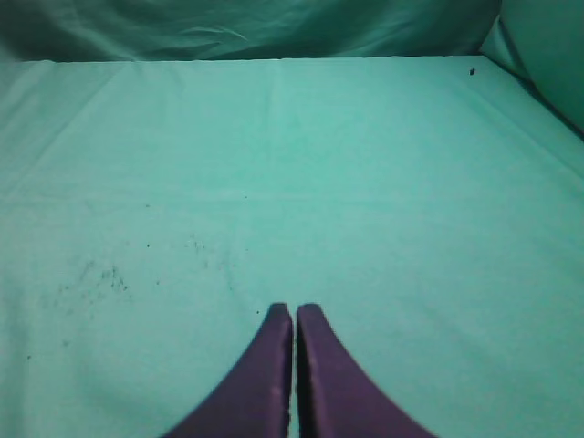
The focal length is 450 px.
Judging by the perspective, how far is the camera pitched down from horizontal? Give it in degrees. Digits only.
40
